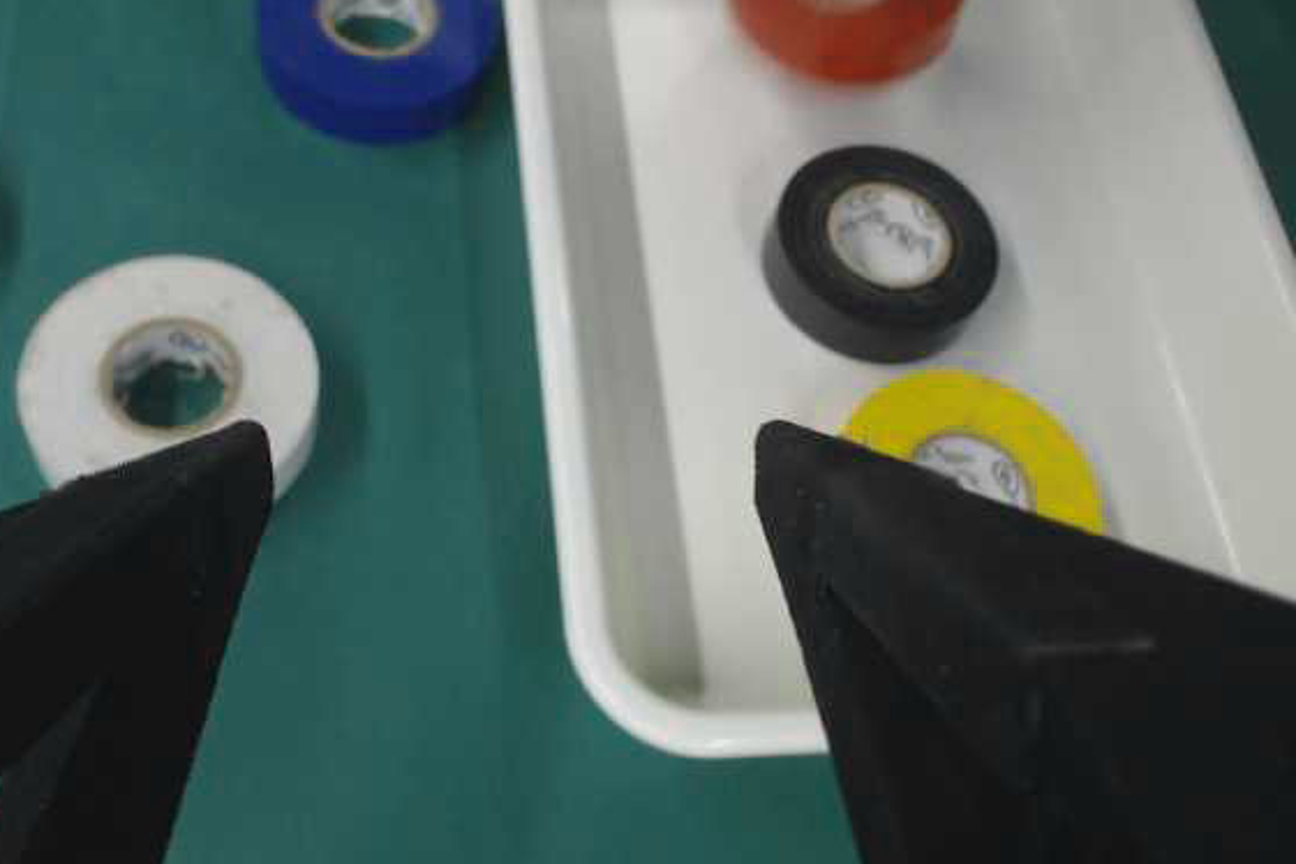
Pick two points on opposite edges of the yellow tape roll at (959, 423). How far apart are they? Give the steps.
Actual span ≈ 6.2 cm
Edge pixels: (877, 392), (1093, 480)
Span in pixels = √((1093 − 877)² + (480 − 392)²) = 233 px
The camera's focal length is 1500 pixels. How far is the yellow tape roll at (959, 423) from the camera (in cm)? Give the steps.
Depth = focal length × actual span / span in pixels = 1500 × 6.2 / 233 = 39.9 cm
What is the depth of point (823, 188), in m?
0.44
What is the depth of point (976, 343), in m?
0.44
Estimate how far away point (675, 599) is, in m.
0.39
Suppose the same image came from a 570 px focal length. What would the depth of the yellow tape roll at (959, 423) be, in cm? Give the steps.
Depth = focal length × actual span / span in pixels = 570 × 6.2 / 233 = 15.2 cm
